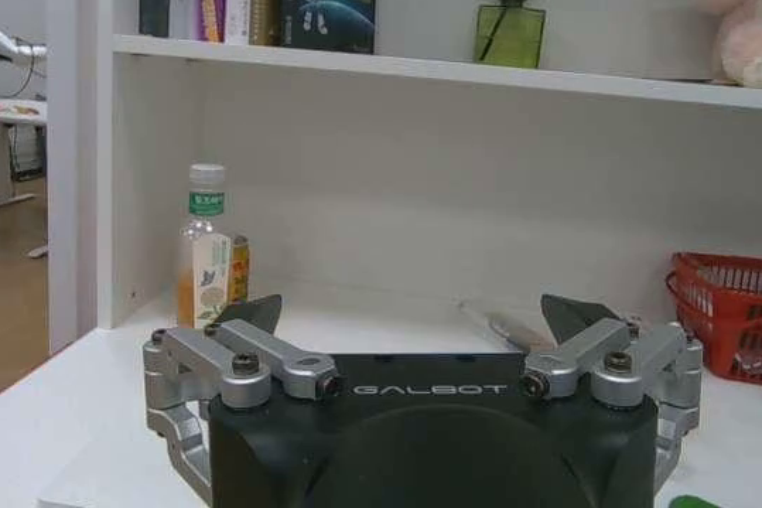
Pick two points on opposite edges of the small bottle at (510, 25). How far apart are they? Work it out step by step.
Real size ≈ 8.2 cm
Edges: (478, 21), (542, 29)
Size in pixels = √((542 − 478)² + (29 − 21)²) = 64 px
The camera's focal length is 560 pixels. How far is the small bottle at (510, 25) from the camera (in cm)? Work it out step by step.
Depth = focal length × real size ÷ size in pixels = 560 × 8.2 ÷ 64 = 71.8 cm
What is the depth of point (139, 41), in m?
0.59
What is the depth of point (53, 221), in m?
0.87
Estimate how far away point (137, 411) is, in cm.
47.8
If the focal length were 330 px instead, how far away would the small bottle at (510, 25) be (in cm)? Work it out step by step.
Depth = focal length × real size ÷ size in pixels = 330 × 8.2 ÷ 64 = 42.3 cm
